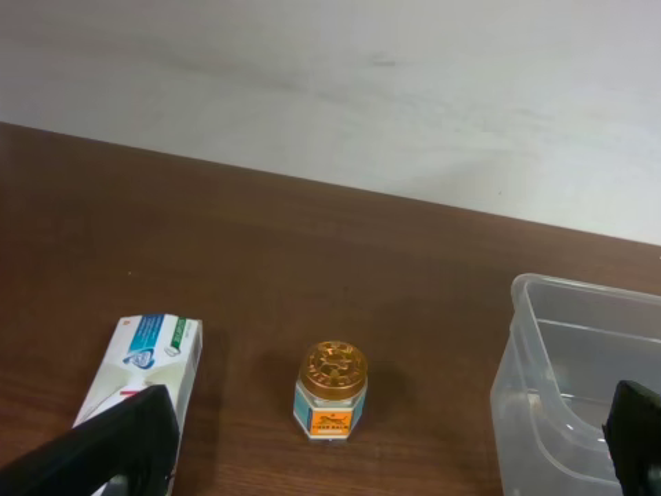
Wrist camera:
[INFO] end effector tip to the small gold-lidded jar distance: 16.9 cm
[INFO] fingertip plane to the box near [154, 349]: 14.7 cm
[INFO] end effector lateral offset to the box near [154, 349]: 14.9 cm to the left
